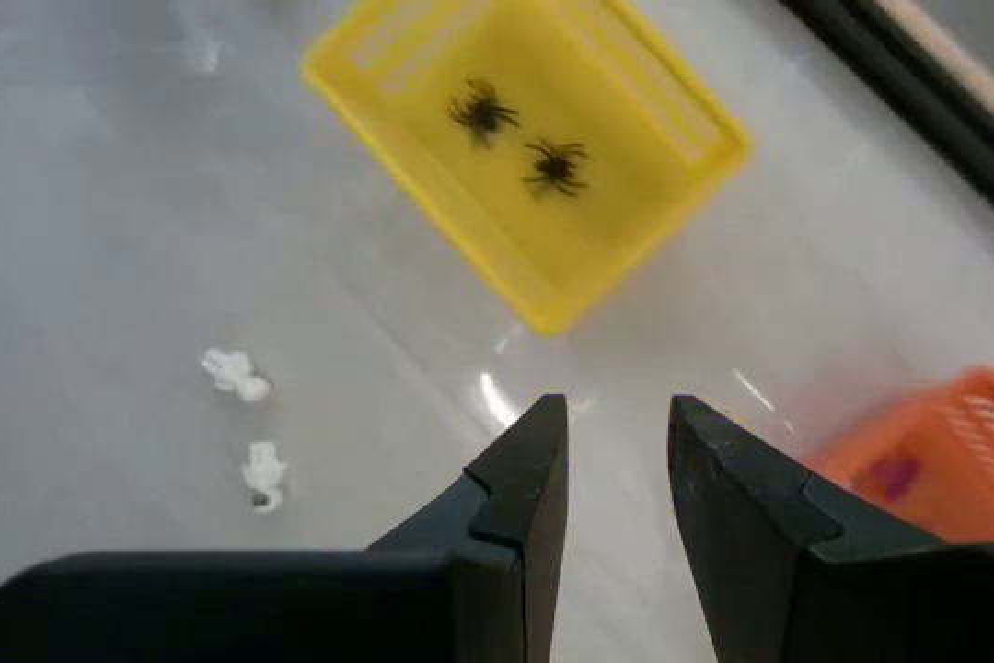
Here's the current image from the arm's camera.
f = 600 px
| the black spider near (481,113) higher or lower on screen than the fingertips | Higher. |
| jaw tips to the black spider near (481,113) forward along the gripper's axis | 21.1 centimetres. |
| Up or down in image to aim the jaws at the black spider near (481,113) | Up. |
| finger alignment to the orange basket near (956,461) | 16.9 centimetres right, 9.9 centimetres down. |
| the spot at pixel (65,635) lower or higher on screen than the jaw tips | Lower. |
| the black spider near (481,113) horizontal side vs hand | Left. |
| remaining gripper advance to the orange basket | 14.3 centimetres. |
